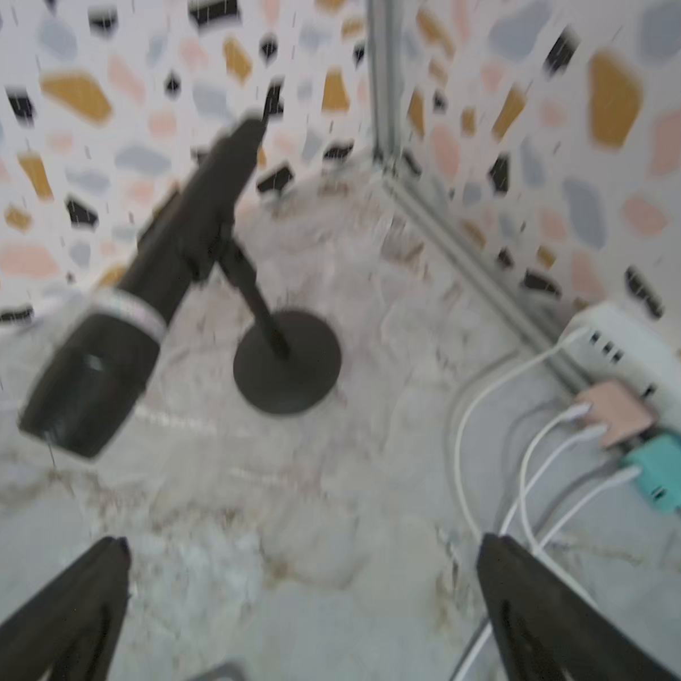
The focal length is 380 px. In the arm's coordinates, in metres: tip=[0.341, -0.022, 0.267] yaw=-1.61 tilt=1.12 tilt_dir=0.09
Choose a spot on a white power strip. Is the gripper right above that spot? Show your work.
White power strip: pixel (673, 389)
Where the gripper would land: (389, 614)
Offset right in the image: about 0.229 m
Offset up in the image: about 0.129 m
Image right, in the arm's axes = (cos(yaw), sin(yaw)) = (cos(-1.61), sin(-1.61)) = (-0.039, -0.999)
Image up, in the arm's axes = (-sin(yaw), cos(yaw)) = (0.999, -0.039)
Move = offset right * image right + offset up * image up = 0.229 * (-0.039, -0.999) + 0.129 * (0.999, -0.039) = (0.120, -0.234) m
Target = tip + move = (0.341, -0.022) + (0.120, -0.234) = (0.461, -0.256) m
Distance to move = sqrt(0.120^2 + (-0.234)^2) = 0.263 m
Lined up (within 0.02 m)? 0.263 >= 0.02, so no
